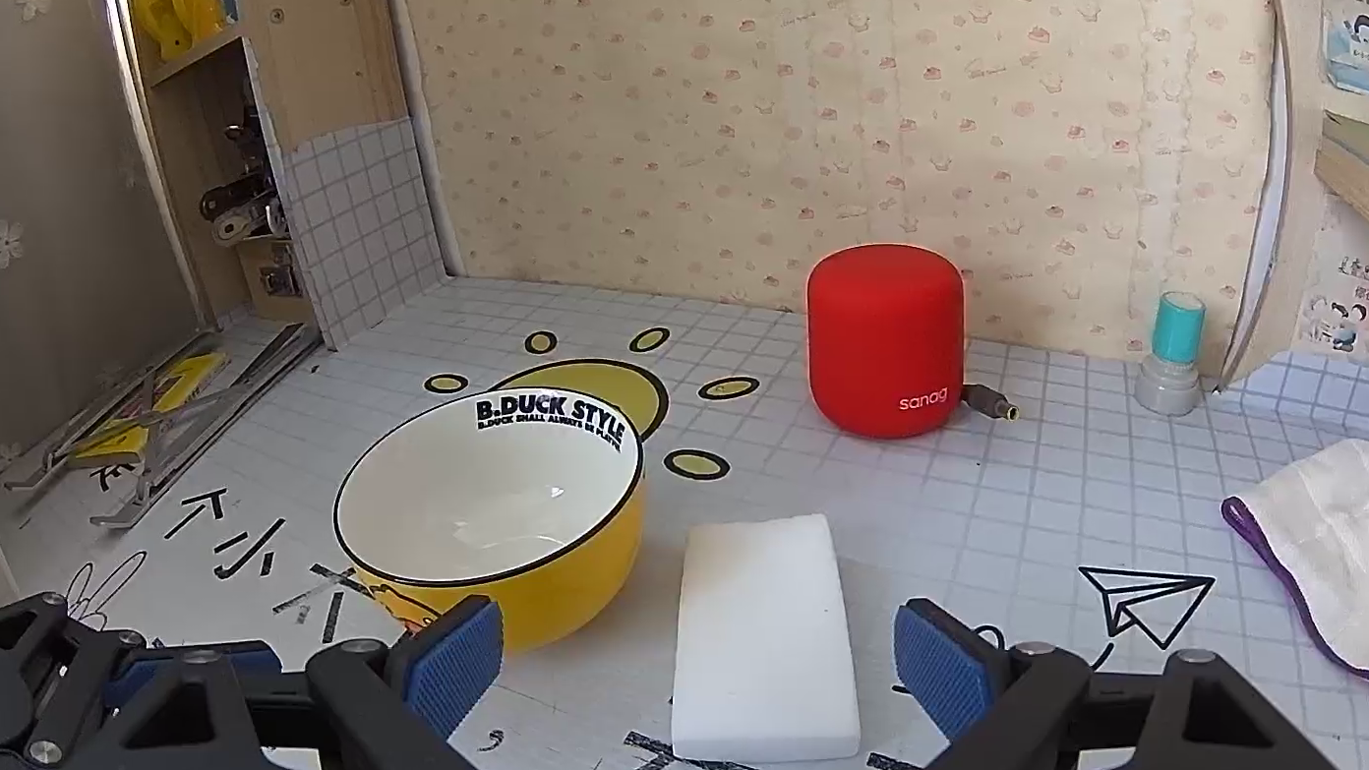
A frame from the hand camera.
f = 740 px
Which is nearer to bumping into the bottom border of the picture: the red cylindrical speaker at (884, 308) or the white sponge block at (763, 668)?
the white sponge block
Which of the red cylindrical speaker at (884, 308) or the white sponge block at (763, 668) sits with a smaller gap to the image's lower border?
the white sponge block
